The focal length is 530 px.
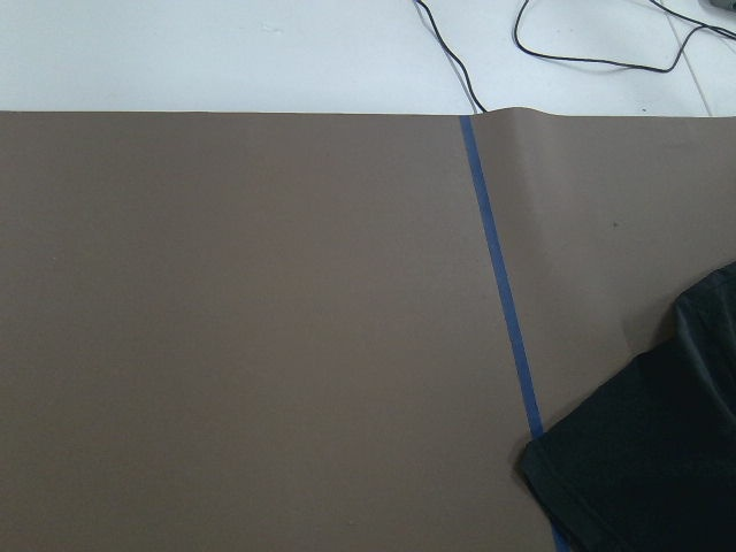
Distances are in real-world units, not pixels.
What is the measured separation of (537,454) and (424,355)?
4.14 inches

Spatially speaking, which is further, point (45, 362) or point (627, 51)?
point (627, 51)

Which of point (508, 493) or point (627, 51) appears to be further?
point (627, 51)

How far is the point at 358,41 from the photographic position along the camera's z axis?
2.068 feet

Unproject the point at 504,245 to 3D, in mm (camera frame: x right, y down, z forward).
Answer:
(112, -28, 442)

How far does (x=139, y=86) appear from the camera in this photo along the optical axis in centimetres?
54.8

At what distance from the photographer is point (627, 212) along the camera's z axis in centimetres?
48.1

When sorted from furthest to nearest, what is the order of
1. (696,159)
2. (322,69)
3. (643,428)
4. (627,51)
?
(627,51) > (322,69) > (696,159) > (643,428)

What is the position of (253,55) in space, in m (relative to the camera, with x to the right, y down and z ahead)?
(-0.127, -0.247, 0.592)

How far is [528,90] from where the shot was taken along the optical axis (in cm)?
65.6

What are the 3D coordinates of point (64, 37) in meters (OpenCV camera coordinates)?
(-0.315, -0.251, 0.552)

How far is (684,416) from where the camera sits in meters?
0.415

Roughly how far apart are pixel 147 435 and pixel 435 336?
20.8cm

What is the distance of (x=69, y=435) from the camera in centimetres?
33.2

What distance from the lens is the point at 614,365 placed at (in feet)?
1.389

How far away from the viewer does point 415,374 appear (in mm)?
388

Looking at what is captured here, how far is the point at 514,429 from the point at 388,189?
0.211 meters

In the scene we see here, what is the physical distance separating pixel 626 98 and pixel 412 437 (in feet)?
1.813

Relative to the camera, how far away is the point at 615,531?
1.226 ft

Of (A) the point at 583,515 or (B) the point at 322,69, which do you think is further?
(B) the point at 322,69

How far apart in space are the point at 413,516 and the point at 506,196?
26.8 cm

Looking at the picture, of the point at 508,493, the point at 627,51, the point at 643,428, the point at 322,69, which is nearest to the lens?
the point at 508,493

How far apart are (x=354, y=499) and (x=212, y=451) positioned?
3.84 inches
